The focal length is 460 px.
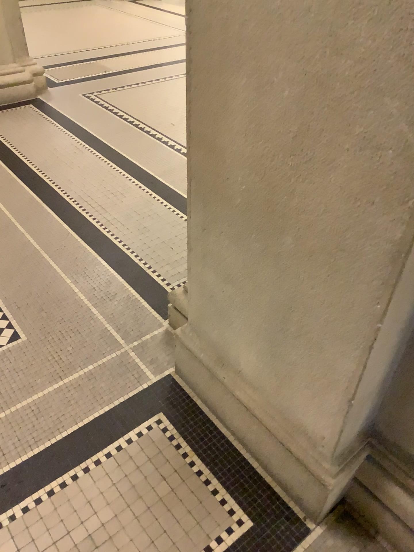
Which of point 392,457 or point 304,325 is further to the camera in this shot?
point 392,457

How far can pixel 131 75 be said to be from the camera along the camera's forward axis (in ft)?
15.8

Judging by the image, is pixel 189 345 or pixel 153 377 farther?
pixel 153 377

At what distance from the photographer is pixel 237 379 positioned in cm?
143

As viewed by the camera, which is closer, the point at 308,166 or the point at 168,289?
the point at 308,166

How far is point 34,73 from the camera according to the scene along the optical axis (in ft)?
13.9

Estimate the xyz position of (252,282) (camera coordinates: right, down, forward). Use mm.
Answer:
(120, 32, 1191)

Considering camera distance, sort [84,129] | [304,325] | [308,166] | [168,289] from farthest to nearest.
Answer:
[84,129]
[168,289]
[304,325]
[308,166]

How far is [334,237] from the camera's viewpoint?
0.90 meters

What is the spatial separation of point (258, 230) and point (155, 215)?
1.63 metres

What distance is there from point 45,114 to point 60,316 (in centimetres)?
256

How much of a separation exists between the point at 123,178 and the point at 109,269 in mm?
947

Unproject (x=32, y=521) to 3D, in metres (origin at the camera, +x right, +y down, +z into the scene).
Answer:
(-0.50, 0.73, 1.32)

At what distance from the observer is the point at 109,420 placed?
1.60m

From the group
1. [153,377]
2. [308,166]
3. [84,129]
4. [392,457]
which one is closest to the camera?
[308,166]

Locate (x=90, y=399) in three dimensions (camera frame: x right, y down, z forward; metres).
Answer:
(-0.42, 0.47, 1.66)

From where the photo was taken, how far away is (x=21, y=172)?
3047 mm

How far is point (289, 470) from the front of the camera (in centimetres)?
135

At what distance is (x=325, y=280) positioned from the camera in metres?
0.97

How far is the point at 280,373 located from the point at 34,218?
1892 mm

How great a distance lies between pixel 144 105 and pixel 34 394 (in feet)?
10.1

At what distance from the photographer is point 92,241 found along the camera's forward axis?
2.43 meters

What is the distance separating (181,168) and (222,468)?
211cm
